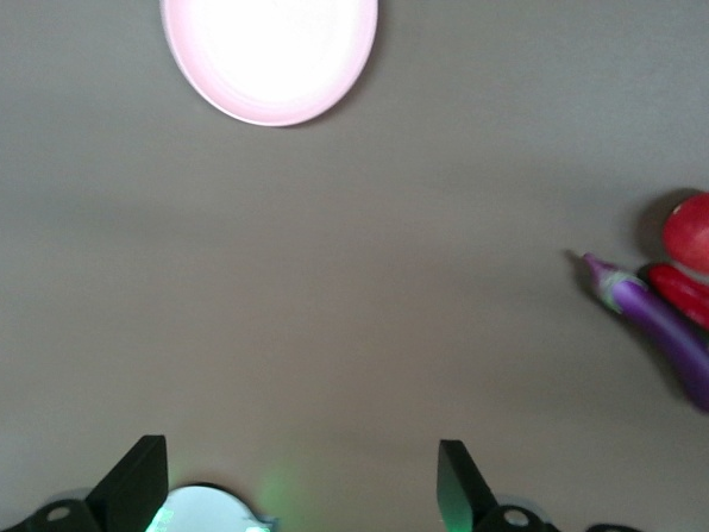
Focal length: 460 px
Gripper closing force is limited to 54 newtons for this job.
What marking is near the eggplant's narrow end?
It has a pale, whitish-green patch there.
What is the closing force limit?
The closing force limit is 54 newtons.
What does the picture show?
A gripper's view of a plain grey surface with a pink plate at the top and a purple eggplant beside two red items on the right.
Which direction and how far sideways to align the fingertips with the pink plate seen at (269, 54)?
left 51 mm
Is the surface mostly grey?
Yes, mostly grey.
